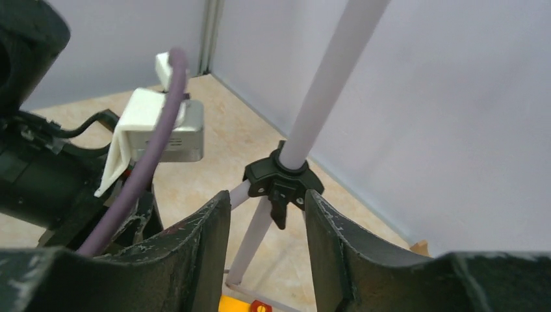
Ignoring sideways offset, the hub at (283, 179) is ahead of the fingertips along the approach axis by 1.7 inches.
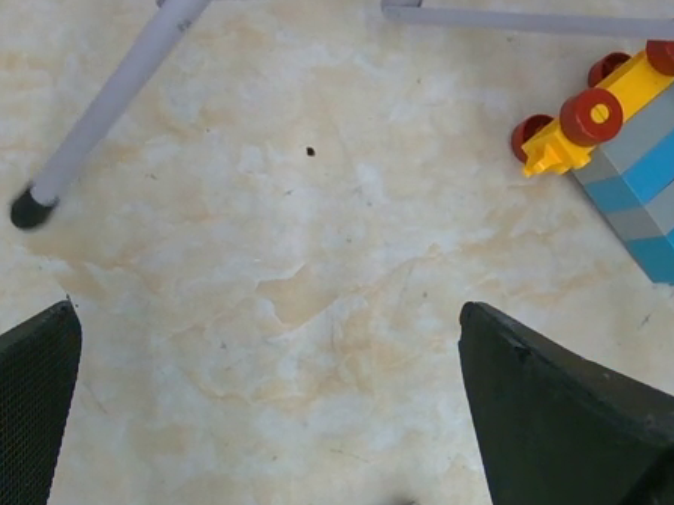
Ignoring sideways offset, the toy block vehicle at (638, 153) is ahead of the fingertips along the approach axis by 6.4 inches.
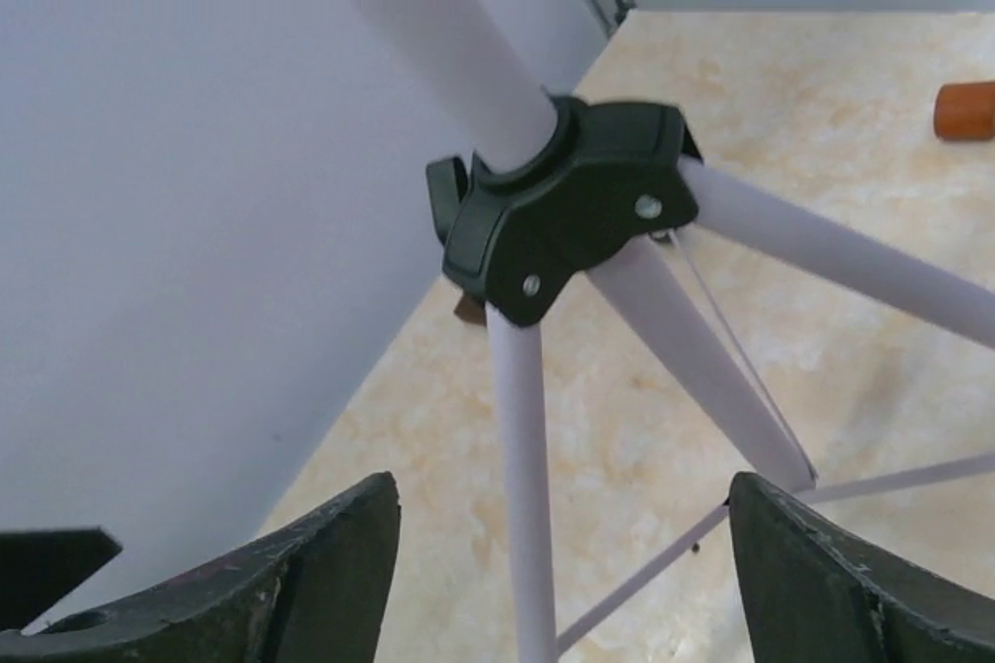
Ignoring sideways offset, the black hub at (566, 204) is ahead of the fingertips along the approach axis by 1.9 inches.
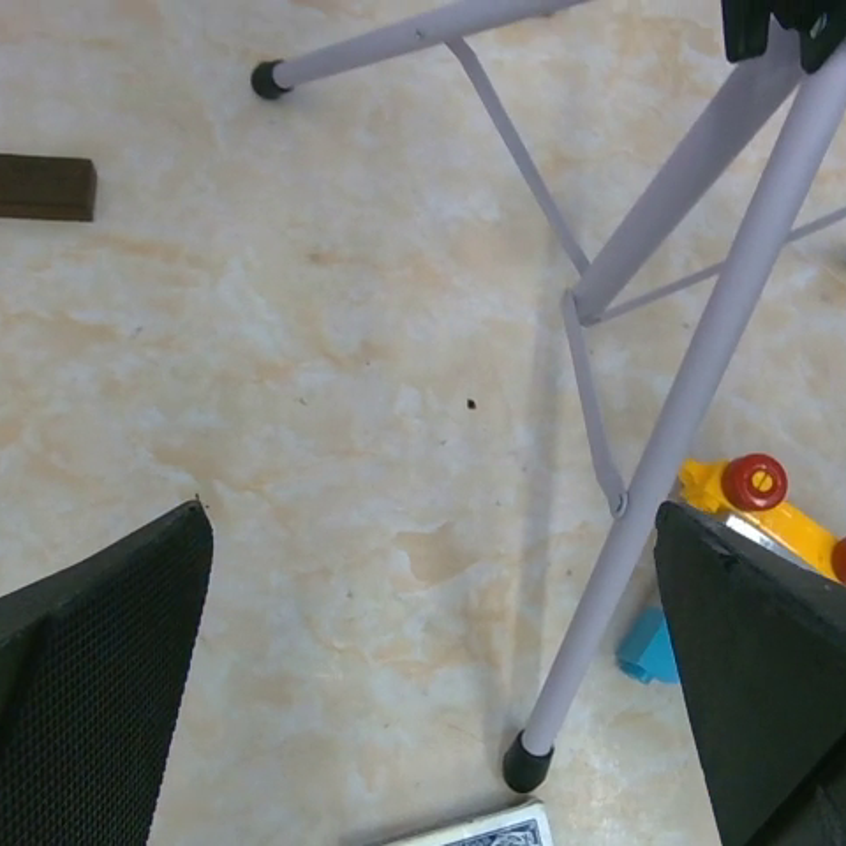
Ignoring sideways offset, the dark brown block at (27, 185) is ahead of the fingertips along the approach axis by 10.0 inches.
